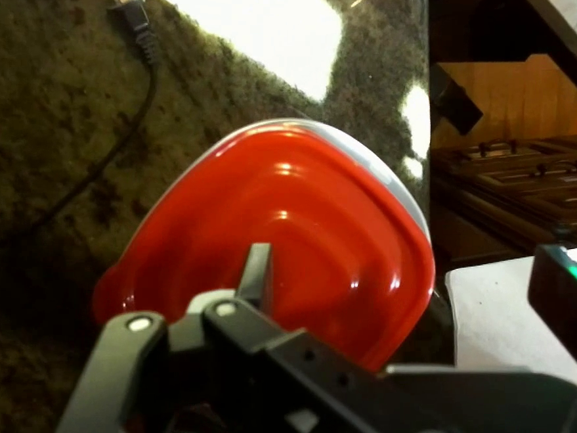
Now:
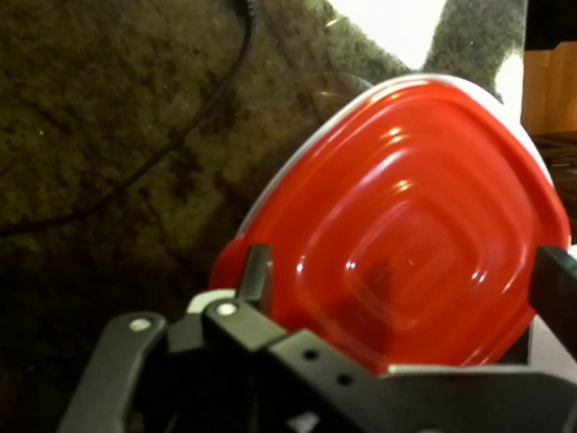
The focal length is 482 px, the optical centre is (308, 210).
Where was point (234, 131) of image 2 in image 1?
[147, 164]
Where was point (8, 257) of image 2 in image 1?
out of view
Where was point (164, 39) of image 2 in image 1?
[78, 86]
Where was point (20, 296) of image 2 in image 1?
out of view
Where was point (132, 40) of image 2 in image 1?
[50, 89]
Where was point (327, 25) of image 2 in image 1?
[228, 67]
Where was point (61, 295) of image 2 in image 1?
[2, 309]
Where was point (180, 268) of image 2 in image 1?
hidden
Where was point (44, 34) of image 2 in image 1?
out of view
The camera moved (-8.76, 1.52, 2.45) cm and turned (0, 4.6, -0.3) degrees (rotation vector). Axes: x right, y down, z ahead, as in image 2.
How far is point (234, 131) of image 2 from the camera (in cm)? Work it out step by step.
Match in image 1: (147, 164)
Lens distortion: small
Without the rotation = (147, 164) rotated by (0, -4.6, 0.3) degrees = (103, 162)
Disparity in x = 103 - 234 = -131 px
Pixels from centre = 103 - 308 = -205 px
Depth = (focal length * move right - pixels from centre * move ahead) / disparity = (482 * (-8.76) - (-205) * 2.45) / (-131) = (-4222.32 - (-502.25)) / (-131) = -3720.07 / (-131) = 28.4 cm
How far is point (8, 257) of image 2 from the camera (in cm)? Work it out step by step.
Match in image 1: out of view, so can't triangulate
Estimated depth ≈ 27.2 cm
